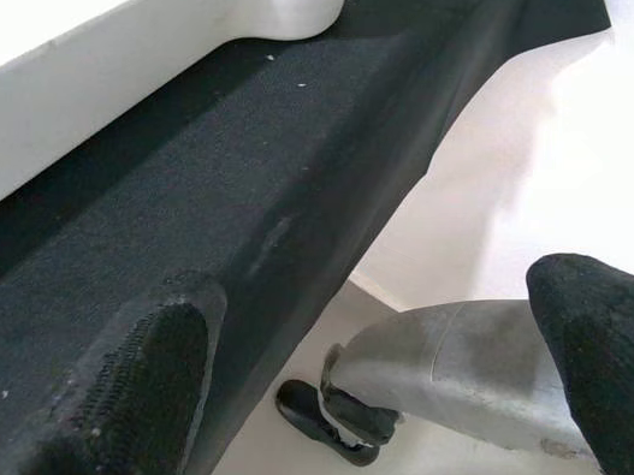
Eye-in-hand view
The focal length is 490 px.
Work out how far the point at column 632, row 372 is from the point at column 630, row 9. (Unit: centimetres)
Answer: 40.9 cm
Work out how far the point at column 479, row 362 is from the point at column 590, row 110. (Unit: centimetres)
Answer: 26.5 cm
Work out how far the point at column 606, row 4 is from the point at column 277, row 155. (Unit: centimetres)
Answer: 35.8 cm
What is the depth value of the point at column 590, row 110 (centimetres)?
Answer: 43.9 cm
